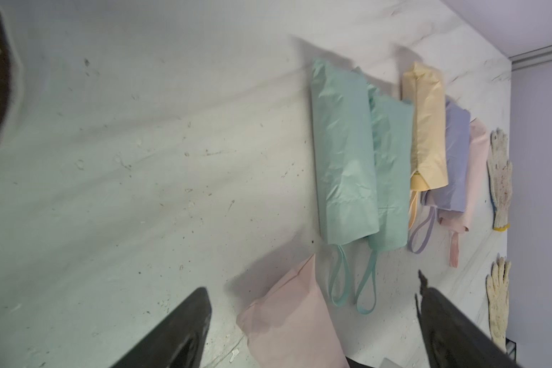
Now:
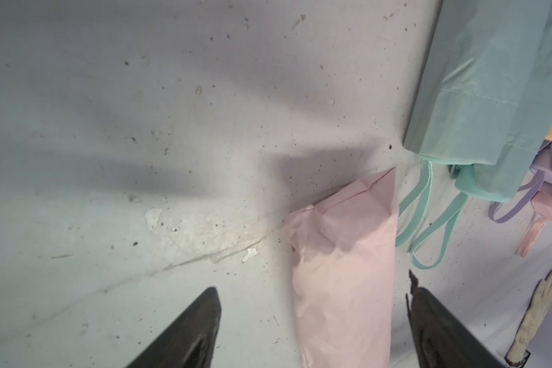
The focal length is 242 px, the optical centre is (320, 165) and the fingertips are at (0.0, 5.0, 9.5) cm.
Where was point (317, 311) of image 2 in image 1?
out of view
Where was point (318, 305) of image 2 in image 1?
[273, 367]
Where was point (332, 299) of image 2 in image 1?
[280, 361]
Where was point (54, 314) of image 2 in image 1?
out of view
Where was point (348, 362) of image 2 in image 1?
out of view
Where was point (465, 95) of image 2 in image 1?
[340, 203]
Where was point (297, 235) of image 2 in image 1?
[245, 326]
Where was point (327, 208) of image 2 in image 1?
[264, 300]
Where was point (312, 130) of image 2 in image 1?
[255, 256]
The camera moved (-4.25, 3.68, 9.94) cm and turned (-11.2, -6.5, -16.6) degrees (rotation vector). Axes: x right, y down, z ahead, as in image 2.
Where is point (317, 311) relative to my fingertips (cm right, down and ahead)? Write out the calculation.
Match in image 1: out of view, so can't triangulate
Estimated depth ≈ 13.4 cm
Right of the camera ≈ -0.1 cm
Down from the camera ≈ 7.6 cm
From the fingertips = (right, down, depth) - fingertips = (-0.1, 7.6, 13.4) - (0.0, 5.0, 9.5) = (-0.1, 2.6, 3.9) cm
If I closed now, would that point be between the fingertips? no
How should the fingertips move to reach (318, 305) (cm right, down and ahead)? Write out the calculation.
Match in image 1: (273, 367)
Lens distortion: small, but non-square pixels can throw off triangulation
Estimated depth ≈ 13.1 cm
Right of the camera ≈ -0.1 cm
Down from the camera ≈ 7.1 cm
From the fingertips = (right, down, depth) - fingertips = (-0.1, 7.1, 13.1) - (0.0, 5.0, 9.5) = (-0.1, 2.1, 3.6) cm
If I closed now, would that point be between the fingertips? no
